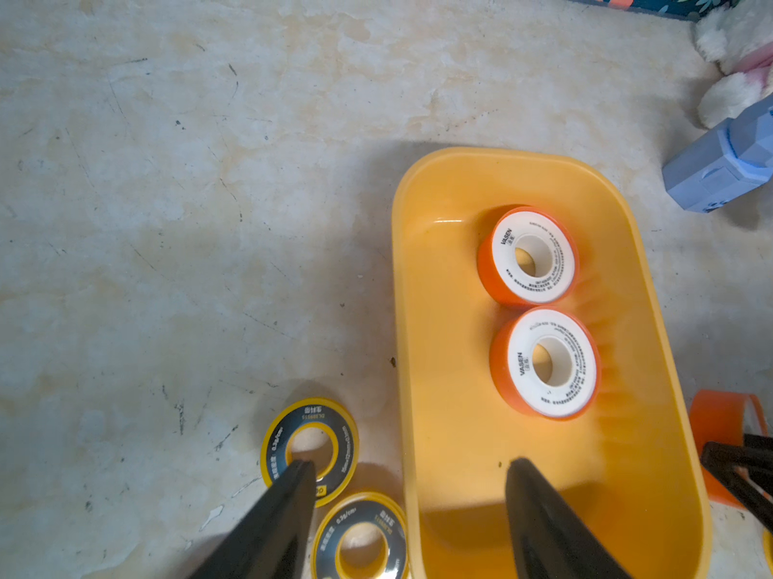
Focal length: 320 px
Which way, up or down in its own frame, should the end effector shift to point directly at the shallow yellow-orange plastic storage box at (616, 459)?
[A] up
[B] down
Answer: [B]
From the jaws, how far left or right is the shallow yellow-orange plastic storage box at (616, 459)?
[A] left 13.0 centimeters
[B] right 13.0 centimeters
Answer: [B]
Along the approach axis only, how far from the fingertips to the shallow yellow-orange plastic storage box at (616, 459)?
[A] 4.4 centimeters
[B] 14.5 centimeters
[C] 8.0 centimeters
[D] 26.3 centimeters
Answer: [C]
